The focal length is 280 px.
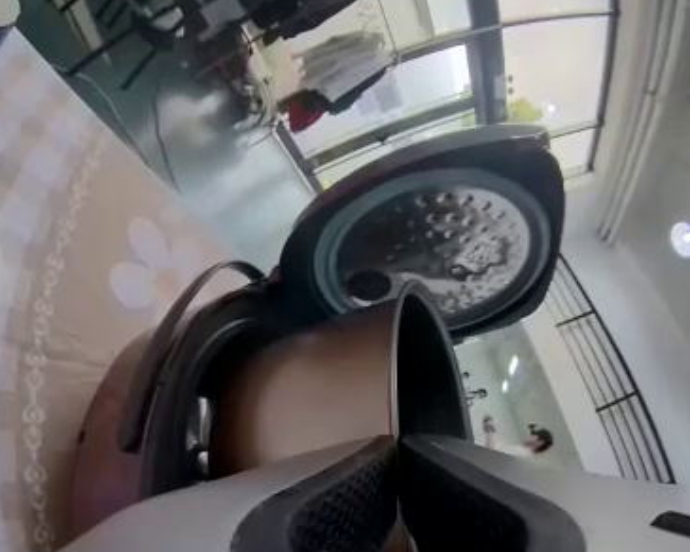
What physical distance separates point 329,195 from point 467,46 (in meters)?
3.529

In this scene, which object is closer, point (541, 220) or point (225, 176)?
point (541, 220)

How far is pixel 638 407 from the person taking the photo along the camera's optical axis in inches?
107.35

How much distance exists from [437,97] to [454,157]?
140.18 inches

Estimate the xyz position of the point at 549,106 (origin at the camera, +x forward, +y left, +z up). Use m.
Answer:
(2.961, -2.613, 2.347)

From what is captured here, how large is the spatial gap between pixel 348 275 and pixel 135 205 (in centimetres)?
31.7

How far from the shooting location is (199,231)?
1.537 feet

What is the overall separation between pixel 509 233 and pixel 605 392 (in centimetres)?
507.2

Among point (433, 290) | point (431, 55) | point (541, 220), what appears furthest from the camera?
point (431, 55)

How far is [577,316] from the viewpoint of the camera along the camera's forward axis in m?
3.811

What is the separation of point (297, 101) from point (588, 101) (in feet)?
12.696

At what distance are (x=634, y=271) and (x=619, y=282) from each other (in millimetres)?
476

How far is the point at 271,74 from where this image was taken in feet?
7.826

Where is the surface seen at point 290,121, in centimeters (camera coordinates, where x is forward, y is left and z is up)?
(268.3, 56.5, 150.5)

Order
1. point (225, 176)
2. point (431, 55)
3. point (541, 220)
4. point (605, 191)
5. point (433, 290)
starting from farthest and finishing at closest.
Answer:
point (605, 191) → point (431, 55) → point (225, 176) → point (433, 290) → point (541, 220)

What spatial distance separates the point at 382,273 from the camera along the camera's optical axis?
278 millimetres

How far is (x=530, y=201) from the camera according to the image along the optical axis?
0.627ft

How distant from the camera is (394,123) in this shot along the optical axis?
126.14 inches

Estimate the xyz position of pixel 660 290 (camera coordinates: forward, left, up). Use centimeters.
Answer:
(330.0, -558.1, -14.7)

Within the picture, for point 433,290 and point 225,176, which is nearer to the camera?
point 433,290

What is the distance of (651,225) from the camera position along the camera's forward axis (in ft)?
11.297

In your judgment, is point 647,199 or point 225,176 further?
point 647,199

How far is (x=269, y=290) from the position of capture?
0.268 m
